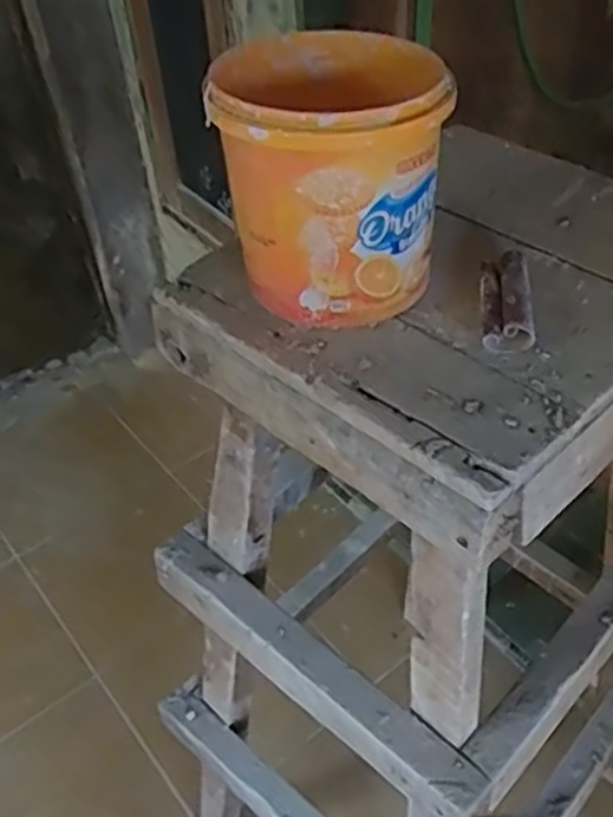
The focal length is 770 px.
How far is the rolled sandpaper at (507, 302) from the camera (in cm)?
58.0
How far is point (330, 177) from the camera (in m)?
0.499
